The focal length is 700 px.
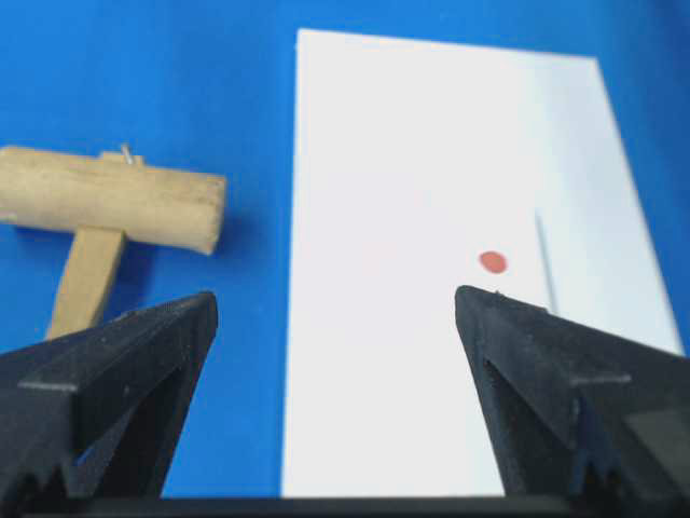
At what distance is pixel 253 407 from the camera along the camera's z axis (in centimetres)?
34.7

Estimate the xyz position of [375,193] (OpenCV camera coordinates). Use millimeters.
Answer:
(21, -46, 426)

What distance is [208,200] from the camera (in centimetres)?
37.3

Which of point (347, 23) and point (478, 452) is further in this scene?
point (347, 23)

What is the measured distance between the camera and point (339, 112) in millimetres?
460

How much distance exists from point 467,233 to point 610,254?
0.09m

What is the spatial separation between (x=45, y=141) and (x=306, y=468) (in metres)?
0.25

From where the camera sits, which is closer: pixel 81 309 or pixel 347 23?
pixel 81 309

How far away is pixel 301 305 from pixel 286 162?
101mm

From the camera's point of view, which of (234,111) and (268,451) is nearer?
(268,451)

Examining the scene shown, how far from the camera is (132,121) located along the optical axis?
0.43 m

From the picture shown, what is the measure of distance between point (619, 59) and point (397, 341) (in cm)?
30.2

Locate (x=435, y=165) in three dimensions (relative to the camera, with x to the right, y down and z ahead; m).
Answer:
(0.060, -0.065, 0.443)

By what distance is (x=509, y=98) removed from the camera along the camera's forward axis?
1.590 ft

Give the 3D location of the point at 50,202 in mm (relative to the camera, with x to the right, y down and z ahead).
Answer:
(-151, -35, 364)

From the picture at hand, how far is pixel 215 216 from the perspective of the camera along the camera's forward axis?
0.37 m

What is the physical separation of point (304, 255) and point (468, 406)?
0.12m

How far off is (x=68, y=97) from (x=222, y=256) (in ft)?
0.50

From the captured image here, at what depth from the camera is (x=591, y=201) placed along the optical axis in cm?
44.1

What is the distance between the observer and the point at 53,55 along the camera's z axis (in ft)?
1.50

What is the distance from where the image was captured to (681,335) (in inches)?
15.61
